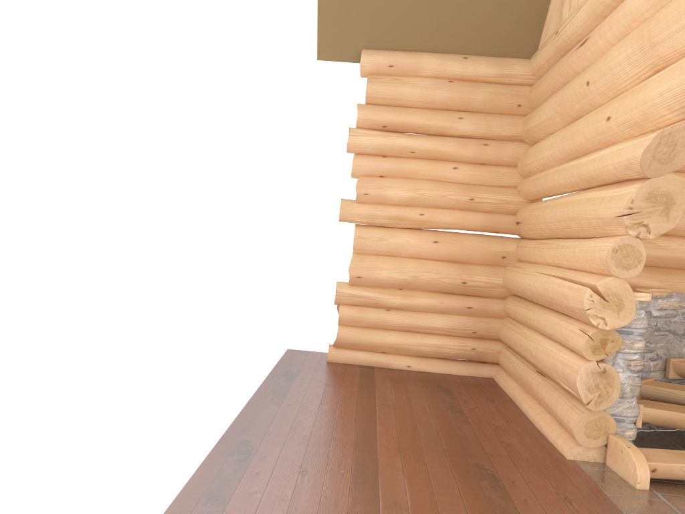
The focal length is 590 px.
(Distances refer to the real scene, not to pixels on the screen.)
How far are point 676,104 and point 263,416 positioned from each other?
4272 mm

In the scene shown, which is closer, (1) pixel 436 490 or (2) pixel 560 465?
(1) pixel 436 490

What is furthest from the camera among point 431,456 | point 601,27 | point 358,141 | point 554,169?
point 358,141

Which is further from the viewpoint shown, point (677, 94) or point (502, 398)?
point (502, 398)

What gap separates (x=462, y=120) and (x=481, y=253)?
1837 mm

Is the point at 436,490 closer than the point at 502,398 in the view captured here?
Yes

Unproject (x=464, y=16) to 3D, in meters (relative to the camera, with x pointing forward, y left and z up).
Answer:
(7.79, -1.60, 3.16)

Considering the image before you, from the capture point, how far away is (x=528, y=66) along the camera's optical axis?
801cm

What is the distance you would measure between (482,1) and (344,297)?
431cm

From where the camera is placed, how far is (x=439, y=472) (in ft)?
15.2

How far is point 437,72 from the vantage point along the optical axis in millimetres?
8083

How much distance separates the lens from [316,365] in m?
8.07

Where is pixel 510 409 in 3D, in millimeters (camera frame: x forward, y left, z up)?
(6644, -1877, -1712)

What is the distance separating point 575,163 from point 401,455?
3290mm

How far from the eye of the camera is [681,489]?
4.70 meters

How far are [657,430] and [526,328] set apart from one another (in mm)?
1729

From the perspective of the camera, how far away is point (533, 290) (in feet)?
21.4

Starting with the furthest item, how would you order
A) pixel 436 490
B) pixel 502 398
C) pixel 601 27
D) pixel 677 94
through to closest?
pixel 502 398 > pixel 601 27 > pixel 436 490 > pixel 677 94

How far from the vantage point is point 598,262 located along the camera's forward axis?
5.18 m

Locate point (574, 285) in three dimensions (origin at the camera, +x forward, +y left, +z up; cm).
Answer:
(538, -211, -26)

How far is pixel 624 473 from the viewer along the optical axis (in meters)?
4.82

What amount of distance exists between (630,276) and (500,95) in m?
3.83

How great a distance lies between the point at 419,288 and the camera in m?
8.27
